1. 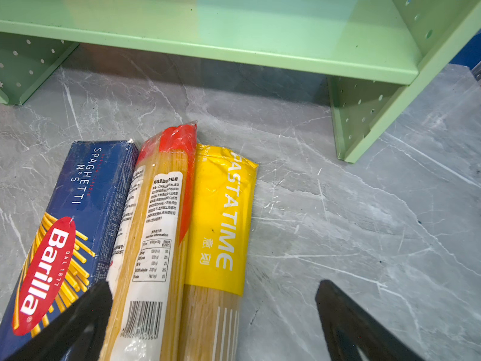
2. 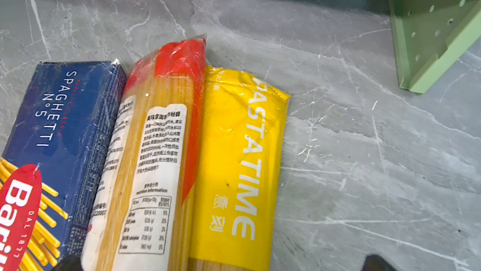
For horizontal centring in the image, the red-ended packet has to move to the right.
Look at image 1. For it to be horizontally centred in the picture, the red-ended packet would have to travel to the right.
